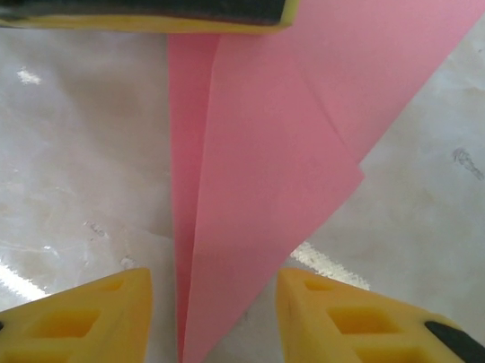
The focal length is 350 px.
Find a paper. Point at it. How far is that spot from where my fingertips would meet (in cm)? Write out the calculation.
Where the fingertips would meet: pixel (215, 284), depth ≈ 9.3 cm
Paper: pixel (391, 0), depth ≈ 13.0 cm
Forward = object depth - fingertip depth = 13.0 - 9.3 = 3.7 cm
Right of the fingertips ≈ 6.5 cm
Down from the fingertips ≈ -9.2 cm
Total distance = √(forward² + right² + down²) = √(3.7² + 6.5² + (-9.2)²) = 11.9 cm
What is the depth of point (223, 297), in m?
0.117
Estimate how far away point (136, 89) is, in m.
0.123
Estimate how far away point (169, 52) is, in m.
0.124
